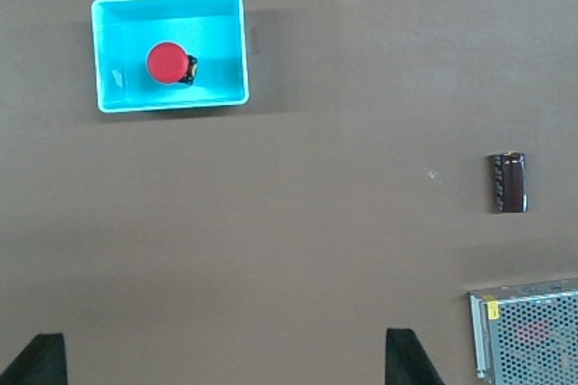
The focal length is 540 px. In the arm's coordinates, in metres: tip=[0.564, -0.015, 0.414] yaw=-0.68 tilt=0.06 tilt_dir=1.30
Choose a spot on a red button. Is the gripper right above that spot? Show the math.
Red button: pixel (171, 60)
Where the gripper would land: (263, 182)
Offset right in the image ~ -0.082 m
Offset up in the image ~ 0.124 m
Image right, in the arm's axes = (cos(yaw), sin(yaw)) = (cos(-0.68), sin(-0.68)) = (0.778, -0.629)
Image up, in the arm's axes = (-sin(yaw), cos(yaw)) = (0.629, 0.778)
Move = offset right * image right + offset up * image up = -0.082 * (0.778, -0.629) + 0.124 * (0.629, 0.778) = (0.014, 0.148) m
Goal = tip + move = (0.564, -0.015) + (0.014, 0.148) = (0.578, 0.133) m
Distance to move = sqrt(0.014**2 + 0.148**2) = 0.149 m
Lined up (within 0.02 m)? 0.149 >= 0.02, so no
